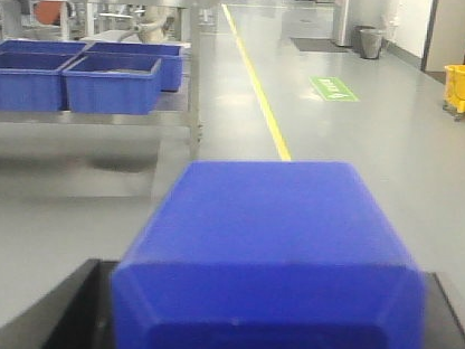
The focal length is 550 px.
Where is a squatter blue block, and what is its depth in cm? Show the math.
Pixel: (267, 292)
Opposite edges: (115, 319), (420, 319)
Size in pixels = 420 - 115 = 305 px
Real size ≈ 4.2 cm
Depth = focal length · real size / size in pixels = 550 · 4.2 / 305 = 7.6 cm
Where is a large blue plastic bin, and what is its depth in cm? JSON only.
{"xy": [105, 83], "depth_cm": 215.8}
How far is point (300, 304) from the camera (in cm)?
7.2
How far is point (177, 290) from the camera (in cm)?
7.4
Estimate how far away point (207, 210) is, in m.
0.095
